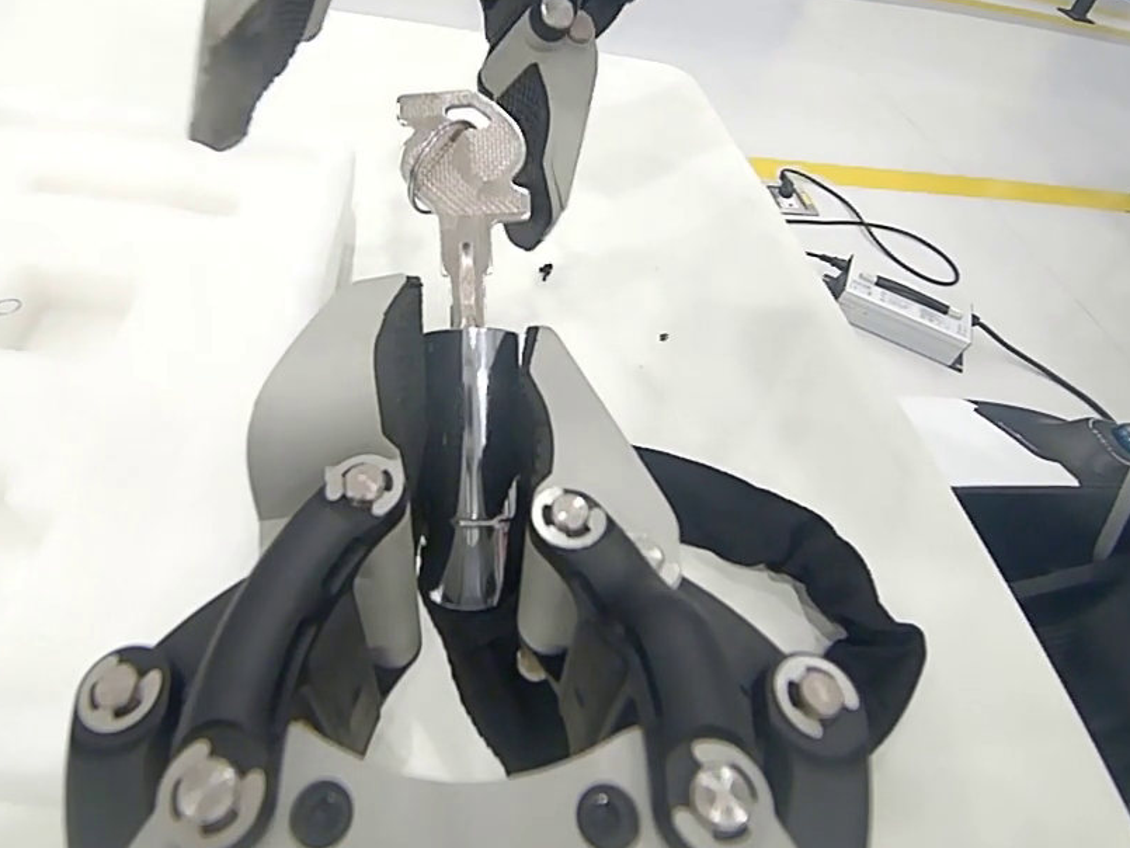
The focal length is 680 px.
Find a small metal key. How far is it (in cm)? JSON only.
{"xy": [462, 153], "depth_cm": 13.3}
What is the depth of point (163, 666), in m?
0.070
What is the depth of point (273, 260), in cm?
28.9
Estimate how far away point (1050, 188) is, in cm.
188.2
